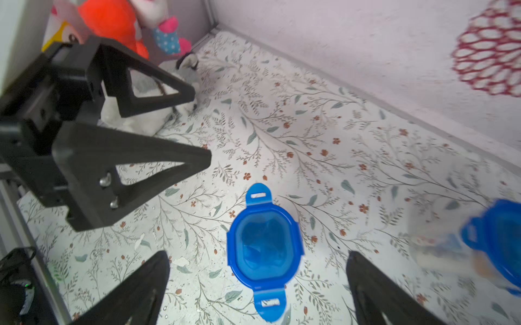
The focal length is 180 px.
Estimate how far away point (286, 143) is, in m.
0.423
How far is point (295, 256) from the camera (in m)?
0.203
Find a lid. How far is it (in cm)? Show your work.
Location: (264, 239)
Endpoints: (227, 240), (299, 263)
Span in the image = √((299 − 227)² + (263 − 240)²) = 76 px
True span ≈ 8.5 cm
Distance from the camera = focal length × true span ÷ span in the image = 180 × 8.5 ÷ 76 = 20.1 cm
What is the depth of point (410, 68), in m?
0.386
